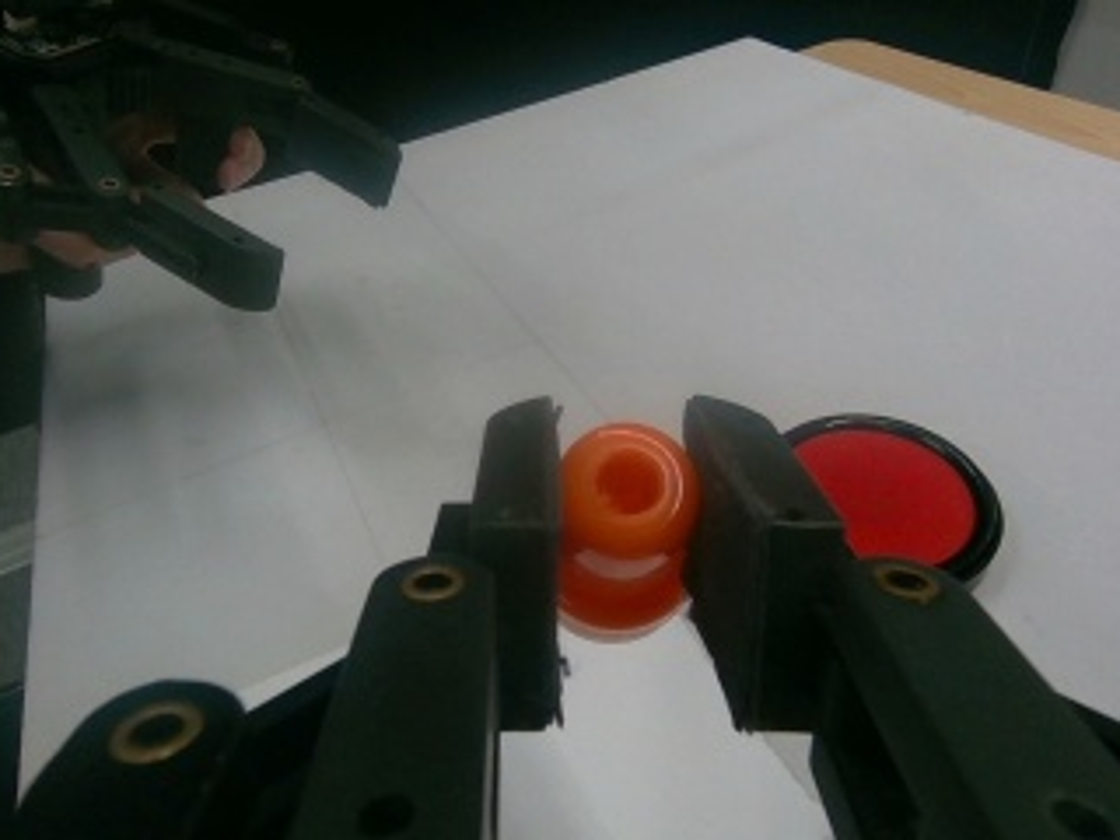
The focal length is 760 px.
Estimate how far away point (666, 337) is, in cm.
31.0
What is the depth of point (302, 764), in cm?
6.5
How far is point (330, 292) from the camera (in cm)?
36.8
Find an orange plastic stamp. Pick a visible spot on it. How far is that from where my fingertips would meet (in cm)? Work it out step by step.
Where the fingertips would meet: at (615, 463), depth ≈ 11.2 cm
Orange plastic stamp: at (631, 488), depth ≈ 9.6 cm
Forward = object depth − fingertip depth = 9.6 − 11.2 = -1.6 cm
Right of the fingertips ≈ 0.1 cm
Down from the fingertips ≈ 0.2 cm
Straight-line distance = √(forward² + right² + down²) = √((-1.6)² + 0.1² + 0.2²) = 1.6 cm
